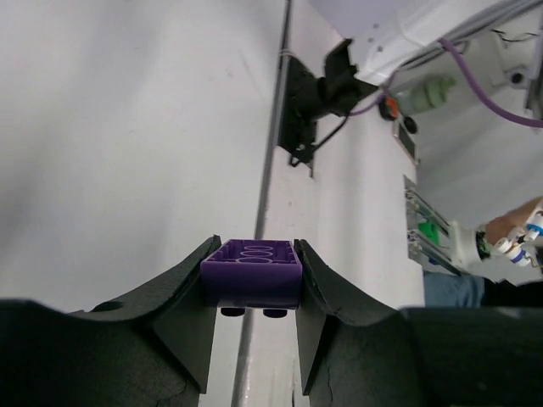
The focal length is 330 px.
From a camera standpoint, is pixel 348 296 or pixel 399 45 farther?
pixel 399 45

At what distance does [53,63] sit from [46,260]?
0.604 feet

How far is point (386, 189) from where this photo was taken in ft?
2.702

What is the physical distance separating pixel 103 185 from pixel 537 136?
138.8 cm

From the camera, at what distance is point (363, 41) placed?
44.4 centimetres

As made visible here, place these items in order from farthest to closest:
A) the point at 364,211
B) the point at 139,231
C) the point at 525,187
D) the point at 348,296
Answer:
the point at 525,187 > the point at 364,211 > the point at 139,231 > the point at 348,296

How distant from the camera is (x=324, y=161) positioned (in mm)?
637

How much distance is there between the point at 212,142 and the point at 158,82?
0.314 ft

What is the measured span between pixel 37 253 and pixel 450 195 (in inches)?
64.65

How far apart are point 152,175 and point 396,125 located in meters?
0.784

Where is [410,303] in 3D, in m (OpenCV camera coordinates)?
(0.337, 0.235, 0.794)

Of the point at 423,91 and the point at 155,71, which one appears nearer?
the point at 155,71

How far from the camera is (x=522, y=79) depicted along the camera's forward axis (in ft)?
2.416

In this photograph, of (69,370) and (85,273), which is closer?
(69,370)

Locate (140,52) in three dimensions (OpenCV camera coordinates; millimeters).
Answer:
(-150, -176, 380)

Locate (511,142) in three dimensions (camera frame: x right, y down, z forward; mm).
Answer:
(875, -228, 1193)

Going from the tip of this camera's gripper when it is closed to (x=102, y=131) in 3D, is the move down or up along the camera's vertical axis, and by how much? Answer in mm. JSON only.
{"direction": "up", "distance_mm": 91}

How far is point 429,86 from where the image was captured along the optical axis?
37.40 inches

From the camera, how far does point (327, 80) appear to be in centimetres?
50.9

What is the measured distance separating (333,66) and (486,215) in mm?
1521

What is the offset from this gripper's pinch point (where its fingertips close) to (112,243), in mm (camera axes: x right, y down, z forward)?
(-145, 19, 166)

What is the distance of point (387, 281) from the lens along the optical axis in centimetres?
72.9

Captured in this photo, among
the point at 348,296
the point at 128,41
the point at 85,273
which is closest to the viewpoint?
the point at 348,296

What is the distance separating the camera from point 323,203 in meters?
0.609

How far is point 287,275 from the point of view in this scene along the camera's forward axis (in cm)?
10.5

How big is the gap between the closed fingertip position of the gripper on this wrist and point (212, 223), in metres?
0.267

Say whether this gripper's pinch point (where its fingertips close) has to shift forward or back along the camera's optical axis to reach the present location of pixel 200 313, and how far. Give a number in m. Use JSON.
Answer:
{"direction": "back", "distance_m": 0.047}
